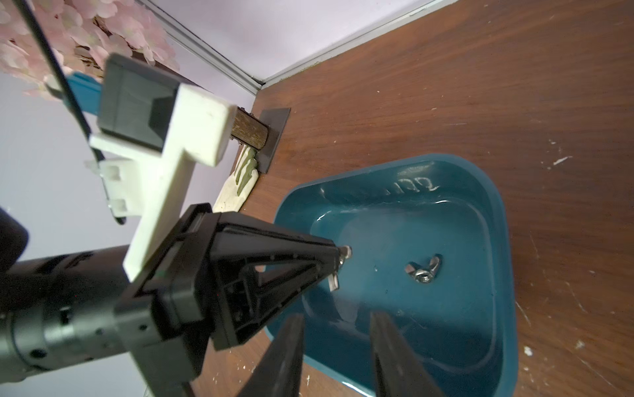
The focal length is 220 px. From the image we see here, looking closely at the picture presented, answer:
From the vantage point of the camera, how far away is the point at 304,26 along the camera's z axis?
17.27 inches

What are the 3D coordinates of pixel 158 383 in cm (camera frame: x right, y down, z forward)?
(-7.6, 7.7, 10.0)

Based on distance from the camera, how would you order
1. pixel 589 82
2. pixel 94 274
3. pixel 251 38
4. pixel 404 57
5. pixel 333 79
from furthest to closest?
pixel 251 38, pixel 333 79, pixel 404 57, pixel 589 82, pixel 94 274

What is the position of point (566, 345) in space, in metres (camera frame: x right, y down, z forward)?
(0.154, 0.088, 0.142)

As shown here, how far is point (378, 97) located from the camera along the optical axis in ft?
1.06

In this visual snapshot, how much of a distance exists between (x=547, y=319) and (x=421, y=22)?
13.54 inches

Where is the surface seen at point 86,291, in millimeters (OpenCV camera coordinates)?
(-115, 41, 106)

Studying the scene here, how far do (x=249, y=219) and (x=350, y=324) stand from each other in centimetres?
16.9

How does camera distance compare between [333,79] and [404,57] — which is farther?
[333,79]

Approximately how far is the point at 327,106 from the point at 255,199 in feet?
0.79

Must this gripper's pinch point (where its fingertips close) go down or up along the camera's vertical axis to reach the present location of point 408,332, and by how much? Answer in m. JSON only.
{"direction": "down", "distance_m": 0.063}

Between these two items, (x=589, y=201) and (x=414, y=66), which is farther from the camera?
(x=414, y=66)

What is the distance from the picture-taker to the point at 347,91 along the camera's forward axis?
377 mm

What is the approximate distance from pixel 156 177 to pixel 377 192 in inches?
7.61

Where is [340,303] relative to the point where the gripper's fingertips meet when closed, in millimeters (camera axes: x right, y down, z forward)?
(16, 63, 167)

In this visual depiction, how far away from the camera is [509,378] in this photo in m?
0.12

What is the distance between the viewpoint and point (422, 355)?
191 mm

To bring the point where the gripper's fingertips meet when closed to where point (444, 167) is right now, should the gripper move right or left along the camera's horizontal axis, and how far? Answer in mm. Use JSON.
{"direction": "right", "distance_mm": 91}

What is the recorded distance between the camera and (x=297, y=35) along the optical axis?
46.6 cm

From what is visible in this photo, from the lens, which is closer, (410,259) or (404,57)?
(410,259)

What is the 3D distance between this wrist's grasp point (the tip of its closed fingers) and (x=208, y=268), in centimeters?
6.3

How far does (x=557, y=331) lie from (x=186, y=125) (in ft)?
0.81

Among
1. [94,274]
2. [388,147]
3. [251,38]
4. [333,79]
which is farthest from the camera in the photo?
[251,38]

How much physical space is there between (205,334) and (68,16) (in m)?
0.39

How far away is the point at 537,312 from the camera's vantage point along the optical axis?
0.508ft

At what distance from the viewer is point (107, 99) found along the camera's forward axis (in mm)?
93

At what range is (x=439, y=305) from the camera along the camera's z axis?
194 mm
